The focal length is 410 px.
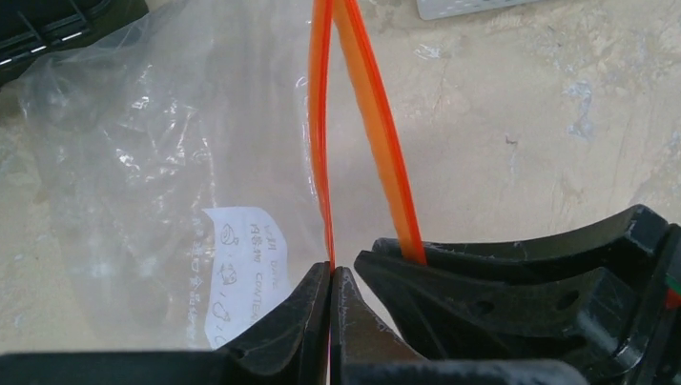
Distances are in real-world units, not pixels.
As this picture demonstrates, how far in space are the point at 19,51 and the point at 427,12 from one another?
0.289 metres

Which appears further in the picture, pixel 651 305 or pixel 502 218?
pixel 502 218

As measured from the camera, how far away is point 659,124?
16.32 inches

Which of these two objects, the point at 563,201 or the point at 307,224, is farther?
the point at 563,201

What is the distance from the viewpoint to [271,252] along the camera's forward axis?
0.364 meters

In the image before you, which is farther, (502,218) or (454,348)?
(502,218)

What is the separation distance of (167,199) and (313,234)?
0.126 m

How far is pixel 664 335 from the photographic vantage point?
0.345 feet

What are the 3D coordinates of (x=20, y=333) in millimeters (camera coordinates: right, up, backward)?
(-261, -115, -338)

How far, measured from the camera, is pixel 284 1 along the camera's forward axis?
34.9 cm

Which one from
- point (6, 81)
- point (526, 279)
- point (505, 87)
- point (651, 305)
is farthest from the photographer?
point (505, 87)

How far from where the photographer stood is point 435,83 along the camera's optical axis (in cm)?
37.4

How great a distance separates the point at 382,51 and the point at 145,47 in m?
0.196

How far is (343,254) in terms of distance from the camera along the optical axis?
37.4 centimetres

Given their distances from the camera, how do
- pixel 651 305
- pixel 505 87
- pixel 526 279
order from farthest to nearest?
pixel 505 87, pixel 526 279, pixel 651 305

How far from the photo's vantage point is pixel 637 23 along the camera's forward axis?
40.1 cm

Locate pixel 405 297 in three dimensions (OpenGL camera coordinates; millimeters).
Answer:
(28, -46, -176)

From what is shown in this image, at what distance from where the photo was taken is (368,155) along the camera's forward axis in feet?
1.215

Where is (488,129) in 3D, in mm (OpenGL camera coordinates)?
(140, 60, -386)

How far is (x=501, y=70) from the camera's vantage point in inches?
15.08

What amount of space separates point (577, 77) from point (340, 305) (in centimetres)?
40.1

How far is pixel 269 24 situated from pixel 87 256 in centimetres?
24.4

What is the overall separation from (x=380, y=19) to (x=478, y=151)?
0.492 feet
